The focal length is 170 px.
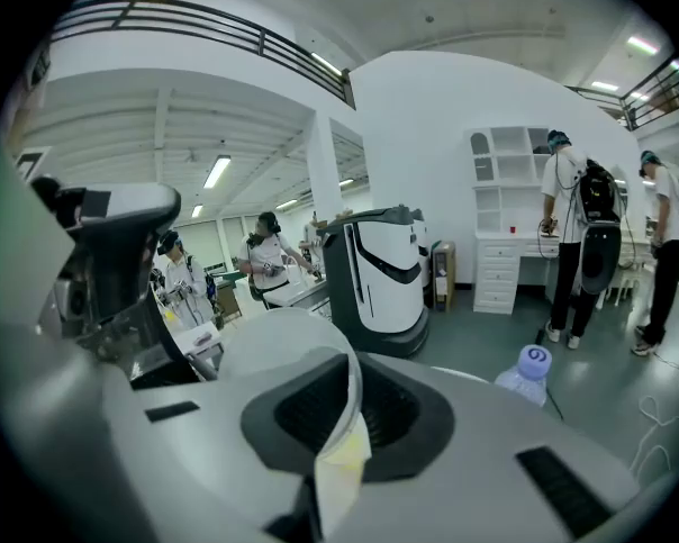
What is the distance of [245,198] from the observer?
4.431m

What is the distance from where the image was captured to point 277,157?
98.66 inches

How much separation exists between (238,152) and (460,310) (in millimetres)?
3708

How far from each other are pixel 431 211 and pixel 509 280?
3.801 ft

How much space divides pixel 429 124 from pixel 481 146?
27.59 inches

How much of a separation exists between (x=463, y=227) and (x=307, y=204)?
4704 mm

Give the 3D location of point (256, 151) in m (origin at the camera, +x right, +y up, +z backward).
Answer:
(-1.393, 1.968, -2.307)

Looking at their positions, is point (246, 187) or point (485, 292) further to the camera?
point (246, 187)

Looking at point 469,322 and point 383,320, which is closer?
point 383,320

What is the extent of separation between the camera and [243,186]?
3.430 metres

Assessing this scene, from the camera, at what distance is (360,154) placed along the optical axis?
327.0 cm

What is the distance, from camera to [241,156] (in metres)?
2.324

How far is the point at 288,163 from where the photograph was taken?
282.7 centimetres

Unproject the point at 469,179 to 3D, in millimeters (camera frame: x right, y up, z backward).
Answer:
(1344, 974, -1342)

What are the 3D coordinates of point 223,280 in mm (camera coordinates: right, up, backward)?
(-2186, -171, -2862)

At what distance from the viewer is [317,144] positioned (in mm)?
1507

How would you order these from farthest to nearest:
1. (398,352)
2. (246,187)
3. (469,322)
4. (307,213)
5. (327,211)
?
(307,213), (246,187), (327,211), (469,322), (398,352)

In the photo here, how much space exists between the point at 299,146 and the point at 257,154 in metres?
0.840

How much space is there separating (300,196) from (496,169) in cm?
503.8

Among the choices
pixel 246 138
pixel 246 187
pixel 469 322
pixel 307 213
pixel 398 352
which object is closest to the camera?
pixel 398 352

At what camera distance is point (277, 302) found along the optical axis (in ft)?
4.781

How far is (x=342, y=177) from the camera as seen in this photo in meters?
4.009

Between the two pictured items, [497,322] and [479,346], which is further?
[497,322]
